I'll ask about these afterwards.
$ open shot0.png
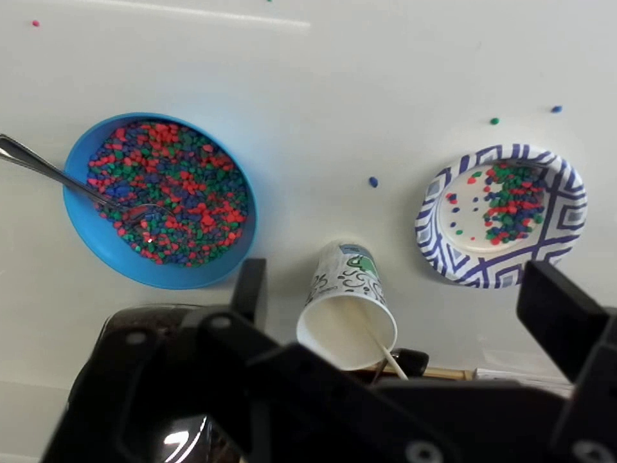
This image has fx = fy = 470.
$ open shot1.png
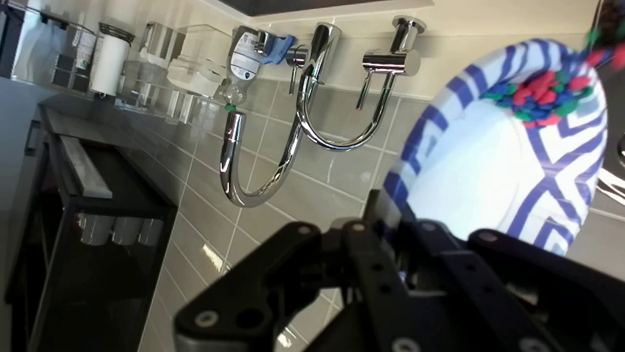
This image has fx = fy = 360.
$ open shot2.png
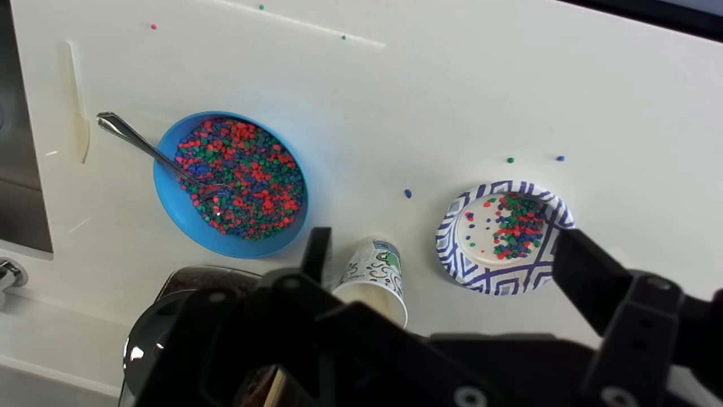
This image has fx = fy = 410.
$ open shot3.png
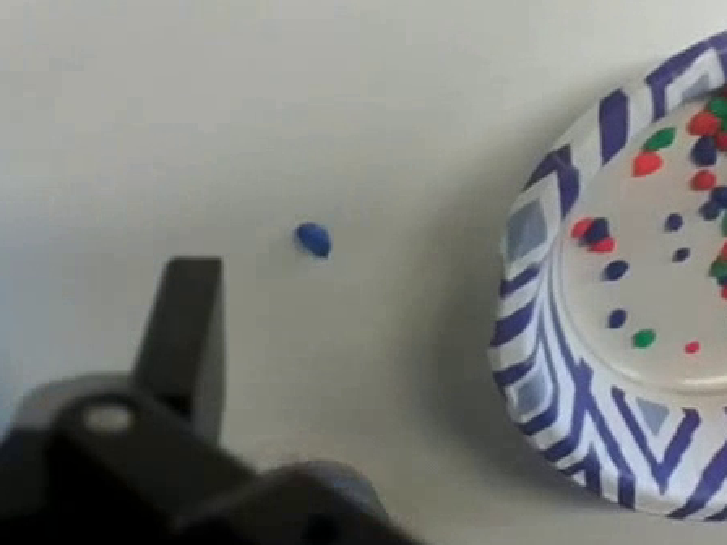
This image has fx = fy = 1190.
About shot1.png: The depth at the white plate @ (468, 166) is 18.6 cm.
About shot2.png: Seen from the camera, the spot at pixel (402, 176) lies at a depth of 48.7 cm.
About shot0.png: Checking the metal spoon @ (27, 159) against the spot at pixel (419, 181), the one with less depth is the metal spoon @ (27, 159).
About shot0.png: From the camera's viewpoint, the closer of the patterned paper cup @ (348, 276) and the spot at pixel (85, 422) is the spot at pixel (85, 422).
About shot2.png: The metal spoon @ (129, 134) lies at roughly 41.9 cm from the camera.
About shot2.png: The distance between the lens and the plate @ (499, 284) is 50.1 cm.
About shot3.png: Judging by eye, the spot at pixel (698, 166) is 32.9 cm from the camera.
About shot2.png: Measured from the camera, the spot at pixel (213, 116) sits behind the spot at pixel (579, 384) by 34.1 cm.
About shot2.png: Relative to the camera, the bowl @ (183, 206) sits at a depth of 49.2 cm.
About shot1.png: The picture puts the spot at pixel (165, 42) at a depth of 125.8 cm.
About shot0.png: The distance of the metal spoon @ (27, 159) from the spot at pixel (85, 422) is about 37.5 cm.
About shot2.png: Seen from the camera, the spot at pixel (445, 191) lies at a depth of 48.7 cm.
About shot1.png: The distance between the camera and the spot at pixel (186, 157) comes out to 131.0 cm.
